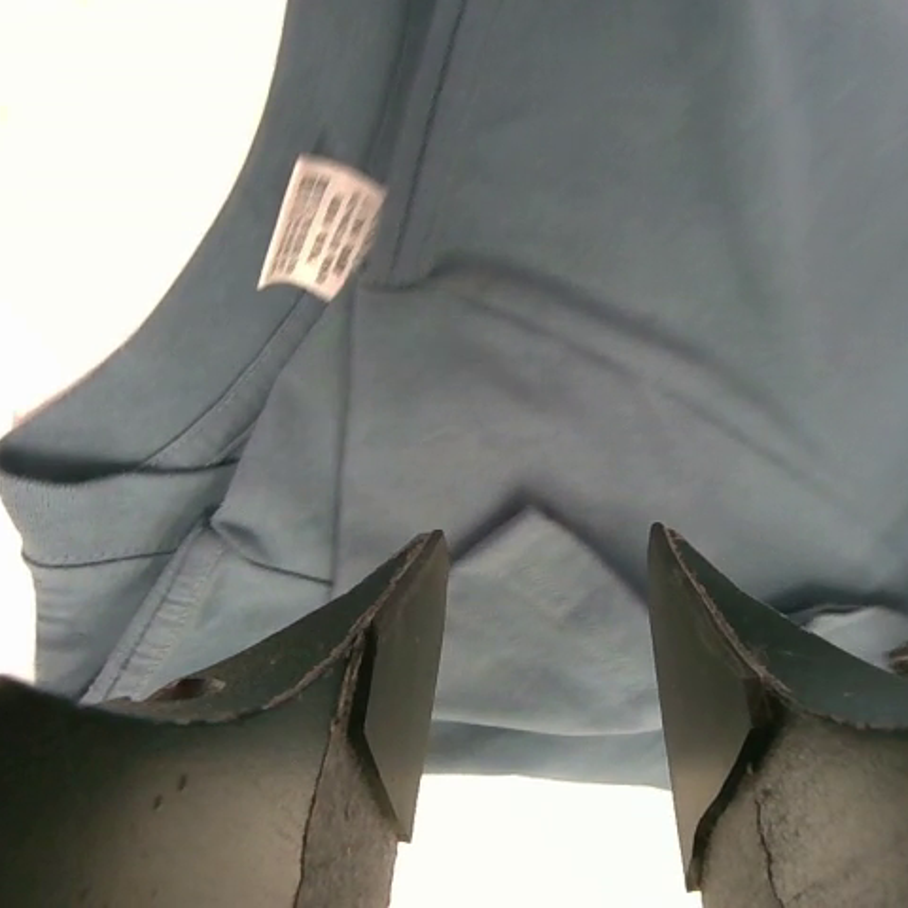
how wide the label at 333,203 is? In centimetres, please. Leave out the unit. 1.8
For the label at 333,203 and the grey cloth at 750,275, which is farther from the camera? grey cloth
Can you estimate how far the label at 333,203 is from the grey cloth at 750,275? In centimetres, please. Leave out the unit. 9.9
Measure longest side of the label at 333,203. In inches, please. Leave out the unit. 1.0
